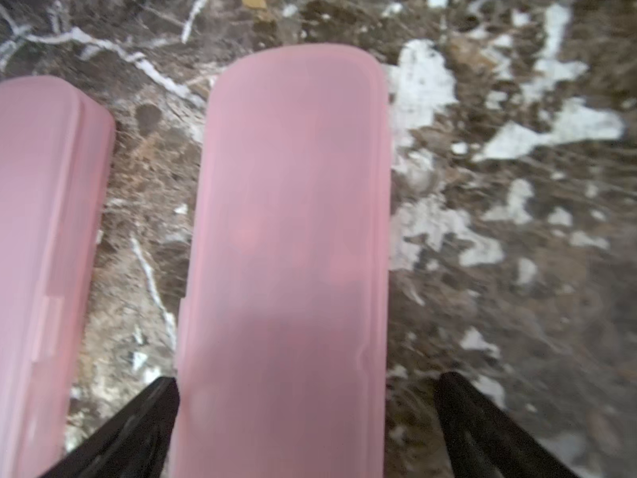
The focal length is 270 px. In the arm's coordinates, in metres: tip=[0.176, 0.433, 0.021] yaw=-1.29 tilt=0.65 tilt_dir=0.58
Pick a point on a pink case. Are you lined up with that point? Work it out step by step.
Pink case: pixel (282, 324)
Where the gripper would land if lowered straight down: (310, 380)
Offset right in the image ≈ -0.008 m
Offset up in the image ≈ 0.022 m
Image right, in the arm's axes = (cos(yaw), sin(yaw)) = (cos(-1.29), sin(-1.29)) = (0.277, -0.961)
Image up, in the arm's axes = (-sin(yaw), cos(yaw)) = (0.961, 0.277)
Move = offset right × image right + offset up × image up = -0.008 × (0.277, -0.961) + 0.022 × (0.961, 0.277) = (0.019, 0.014) m
Goal = tip + move = (0.176, 0.433) + (0.019, 0.014) = (0.195, 0.447) m
Length of the move = √(0.019² + 0.014²) = 0.024 m
Lined up (within 0.02 m)? 0.024 ≥ 0.02, so no
